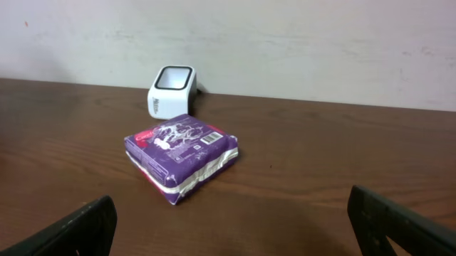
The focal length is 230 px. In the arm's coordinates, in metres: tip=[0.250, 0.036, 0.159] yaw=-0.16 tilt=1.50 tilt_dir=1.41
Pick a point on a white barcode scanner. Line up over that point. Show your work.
White barcode scanner: pixel (172, 94)
Spot straight below the gripper: below the picture
Gap right in the picture ≈ -0.113 m
Gap up in the picture ≈ 0.375 m
Picture right, in the arm's axes = (cos(yaw), sin(yaw)) = (cos(-0.16), sin(-0.16)) = (0.987, -0.159)
Picture up, in the arm's axes = (-sin(yaw), cos(yaw)) = (0.159, 0.987)
Move = gap right * picture right + gap up * picture up = -0.113 * (0.987, -0.159) + 0.375 * (0.159, 0.987) = (-0.052, 0.388) m
Goal = tip + move = (0.250, 0.036) + (-0.052, 0.388) = (0.198, 0.424) m
Distance to move = sqrt((-0.052)^2 + 0.388^2) = 0.391 m
Already lined up (within 0.02 m)? 0.391 >= 0.02, so no
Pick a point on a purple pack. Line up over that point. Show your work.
Purple pack: pixel (182, 150)
Spot straight below the gripper: below the picture
Gap right in the picture ≈ -0.059 m
Gap up in the picture ≈ 0.190 m
Picture right, in the arm's axes = (cos(yaw), sin(yaw)) = (cos(-0.16), sin(-0.16)) = (0.987, -0.159)
Picture up, in the arm's axes = (-sin(yaw), cos(yaw)) = (0.159, 0.987)
Move = gap right * picture right + gap up * picture up = -0.059 * (0.987, -0.159) + 0.190 * (0.159, 0.987) = (-0.028, 0.197) m
Goal = tip + move = (0.250, 0.036) + (-0.028, 0.197) = (0.222, 0.233) m
Distance to move = sqrt((-0.028)^2 + 0.197^2) = 0.199 m
Already lined up (within 0.02 m)? 0.199 >= 0.02, so no
